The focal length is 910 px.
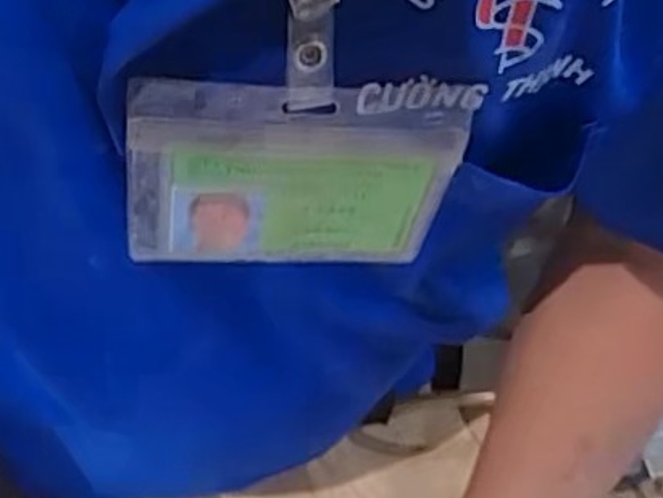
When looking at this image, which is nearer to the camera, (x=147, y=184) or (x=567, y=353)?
(x=147, y=184)

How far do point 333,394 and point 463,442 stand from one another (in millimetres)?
219

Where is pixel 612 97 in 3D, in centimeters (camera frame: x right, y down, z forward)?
(9.0, -4.8, 30.2)

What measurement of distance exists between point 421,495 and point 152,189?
405mm

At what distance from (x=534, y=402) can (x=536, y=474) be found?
3.4cm

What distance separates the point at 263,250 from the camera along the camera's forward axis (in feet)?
1.04

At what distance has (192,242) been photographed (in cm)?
30.7

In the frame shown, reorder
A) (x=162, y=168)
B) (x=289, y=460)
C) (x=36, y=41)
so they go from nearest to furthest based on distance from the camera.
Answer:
(x=36, y=41) → (x=162, y=168) → (x=289, y=460)

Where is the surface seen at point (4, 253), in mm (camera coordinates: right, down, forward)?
(-115, 2, 313)

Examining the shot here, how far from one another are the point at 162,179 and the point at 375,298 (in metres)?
0.13

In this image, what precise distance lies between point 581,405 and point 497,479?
0.186ft

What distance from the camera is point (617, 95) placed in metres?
0.30

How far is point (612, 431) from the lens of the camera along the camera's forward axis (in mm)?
411

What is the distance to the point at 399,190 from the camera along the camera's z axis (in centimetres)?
29.6

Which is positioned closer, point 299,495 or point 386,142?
point 386,142

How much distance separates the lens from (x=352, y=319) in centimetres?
39.5

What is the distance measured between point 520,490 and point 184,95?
26.7 centimetres

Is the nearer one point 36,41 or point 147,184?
point 36,41

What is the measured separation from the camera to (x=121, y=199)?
284mm

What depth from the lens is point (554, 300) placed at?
0.43 metres

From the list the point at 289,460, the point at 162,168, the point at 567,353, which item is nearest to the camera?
the point at 162,168

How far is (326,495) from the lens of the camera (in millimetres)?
615

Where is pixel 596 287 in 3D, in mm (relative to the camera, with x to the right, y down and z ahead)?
(118, 18, 417)
